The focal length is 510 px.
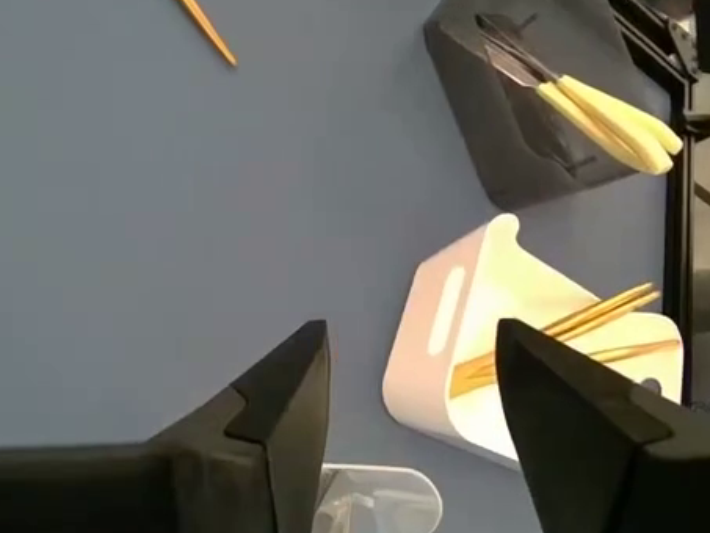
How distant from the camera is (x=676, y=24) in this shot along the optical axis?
603 mm

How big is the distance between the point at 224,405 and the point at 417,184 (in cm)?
33.8

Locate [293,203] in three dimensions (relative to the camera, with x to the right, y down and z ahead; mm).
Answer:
(-40, -42, 338)

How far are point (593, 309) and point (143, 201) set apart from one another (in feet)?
1.021

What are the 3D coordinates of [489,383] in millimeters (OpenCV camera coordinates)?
(91, 79, 345)

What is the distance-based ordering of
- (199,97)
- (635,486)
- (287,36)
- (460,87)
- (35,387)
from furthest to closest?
(460,87), (287,36), (199,97), (35,387), (635,486)

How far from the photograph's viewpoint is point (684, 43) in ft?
1.964

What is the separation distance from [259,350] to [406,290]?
0.379ft

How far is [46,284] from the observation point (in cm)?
26.3

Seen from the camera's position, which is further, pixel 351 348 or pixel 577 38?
pixel 577 38

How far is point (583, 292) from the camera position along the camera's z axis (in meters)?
0.364

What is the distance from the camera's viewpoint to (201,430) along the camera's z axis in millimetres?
64

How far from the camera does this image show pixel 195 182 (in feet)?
1.020

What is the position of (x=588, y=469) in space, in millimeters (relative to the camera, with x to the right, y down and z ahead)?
(32, 28, 70)

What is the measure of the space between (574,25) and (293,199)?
303mm

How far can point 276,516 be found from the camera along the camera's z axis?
0.069m

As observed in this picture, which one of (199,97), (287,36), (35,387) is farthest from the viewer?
(287,36)

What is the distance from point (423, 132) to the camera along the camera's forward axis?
1.331 feet

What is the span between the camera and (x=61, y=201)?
0.275 m

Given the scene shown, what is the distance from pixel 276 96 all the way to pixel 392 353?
19.1 cm

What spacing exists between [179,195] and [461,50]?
0.247 meters

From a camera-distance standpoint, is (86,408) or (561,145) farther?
(561,145)

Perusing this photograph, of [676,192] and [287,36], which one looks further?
[676,192]
